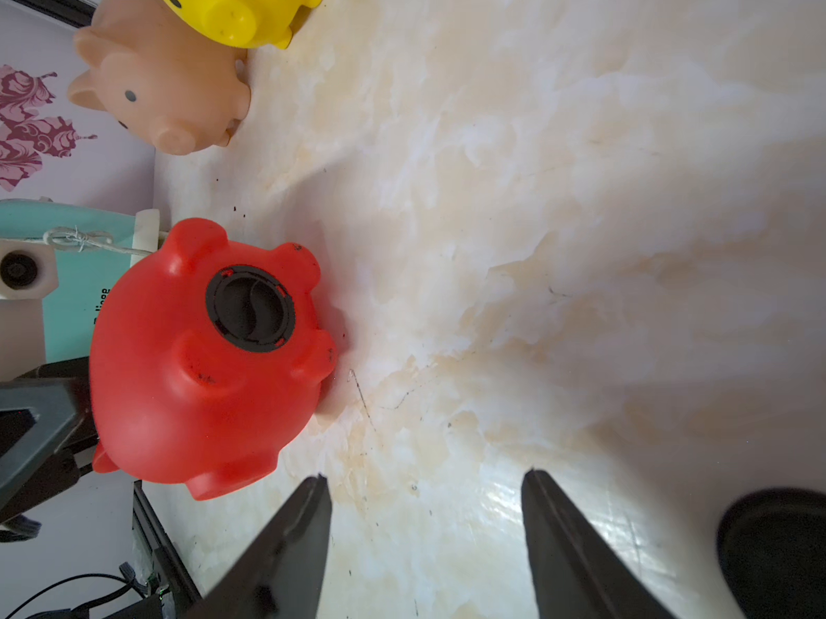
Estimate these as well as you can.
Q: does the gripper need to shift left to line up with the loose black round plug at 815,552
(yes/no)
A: no
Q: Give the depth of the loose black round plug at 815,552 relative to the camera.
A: Looks like 7.5 cm.
